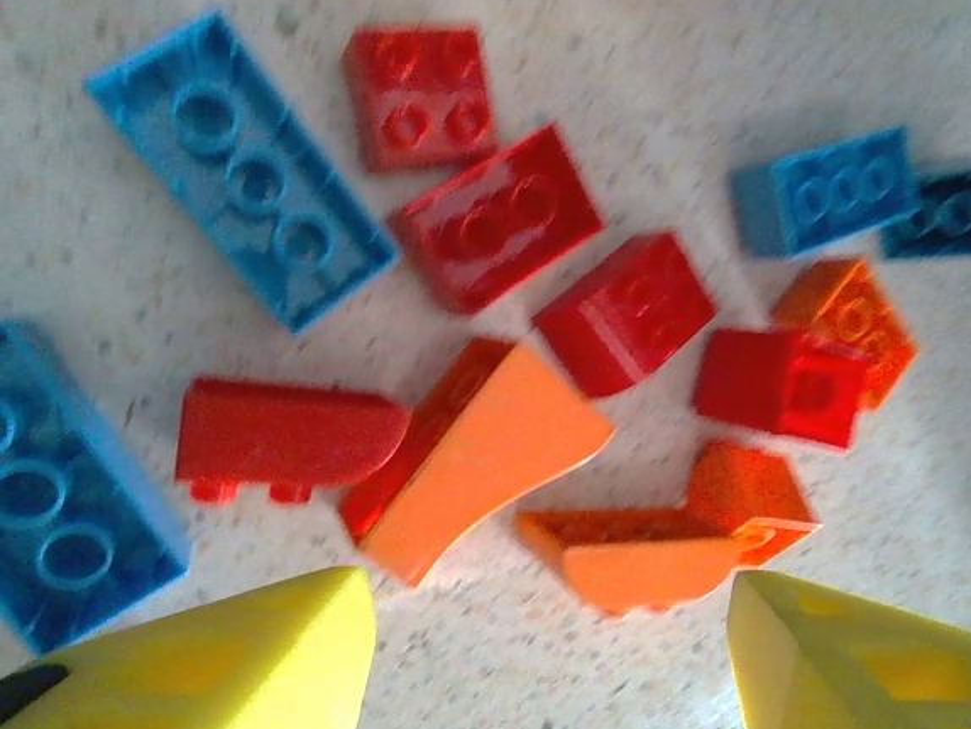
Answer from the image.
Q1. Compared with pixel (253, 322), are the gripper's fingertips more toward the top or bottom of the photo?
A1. bottom

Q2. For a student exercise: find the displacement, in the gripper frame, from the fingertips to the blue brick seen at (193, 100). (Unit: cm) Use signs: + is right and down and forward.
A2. (-7.6, -5.9, 7.9)

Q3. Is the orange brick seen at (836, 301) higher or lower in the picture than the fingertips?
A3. higher

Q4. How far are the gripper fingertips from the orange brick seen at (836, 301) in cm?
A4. 17.8

